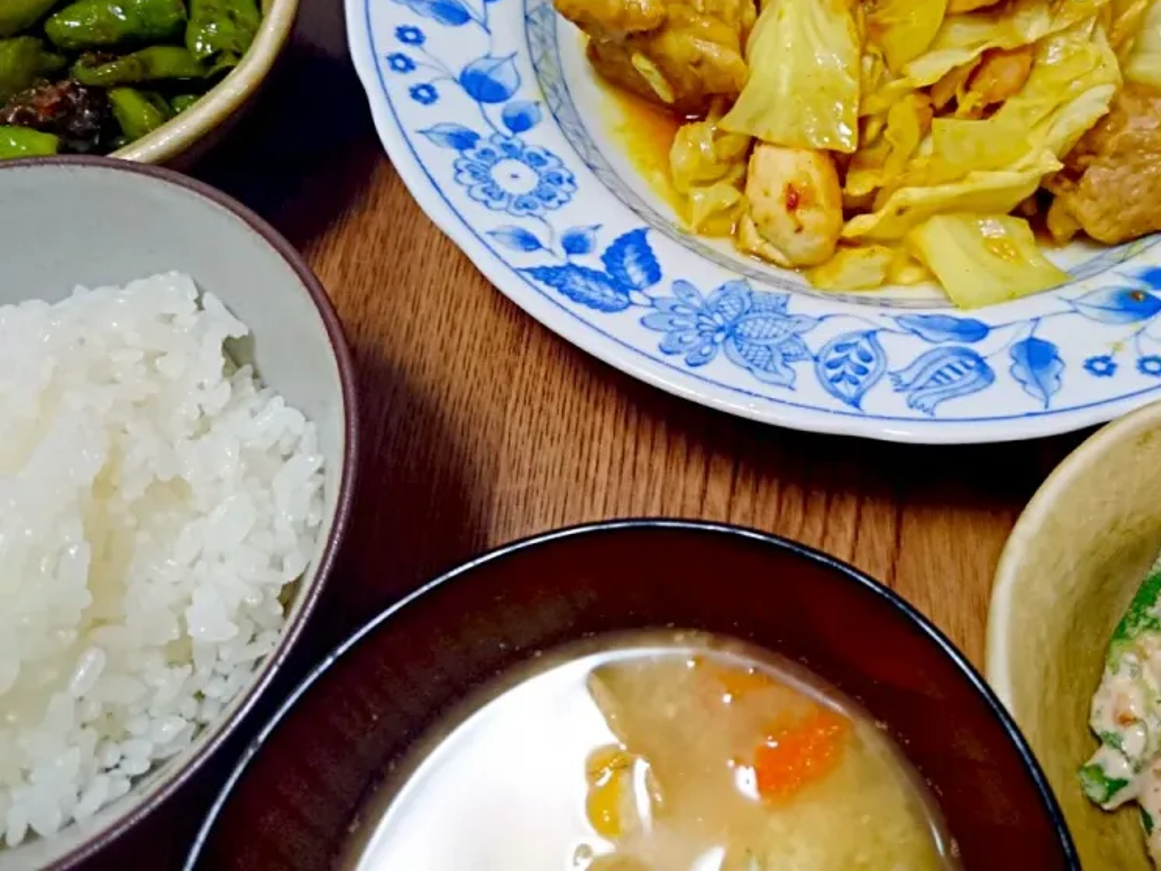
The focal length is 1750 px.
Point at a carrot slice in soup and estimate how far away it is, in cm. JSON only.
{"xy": [799, 754], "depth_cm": 29.3}
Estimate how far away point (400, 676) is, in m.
0.29
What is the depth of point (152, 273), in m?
0.34
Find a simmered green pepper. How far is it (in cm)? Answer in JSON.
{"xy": [122, 17], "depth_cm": 39.6}
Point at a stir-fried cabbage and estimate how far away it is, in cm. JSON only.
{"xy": [910, 16], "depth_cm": 39.1}
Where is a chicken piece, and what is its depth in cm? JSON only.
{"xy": [660, 25], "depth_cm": 39.2}
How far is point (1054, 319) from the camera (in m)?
0.35
